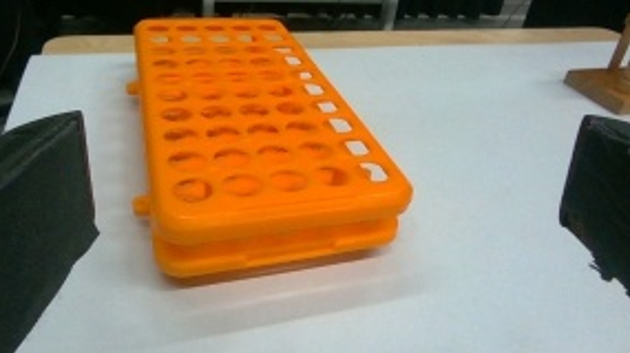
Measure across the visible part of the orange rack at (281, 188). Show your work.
Actual size ≈ 12.3 cm
Edge pixels: (146, 149), (374, 141)
Apparent size = √((374 − 146)² + (149 − 141)²) = 228 px
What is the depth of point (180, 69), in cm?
32.2
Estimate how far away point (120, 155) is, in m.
0.313
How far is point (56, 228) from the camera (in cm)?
7.8
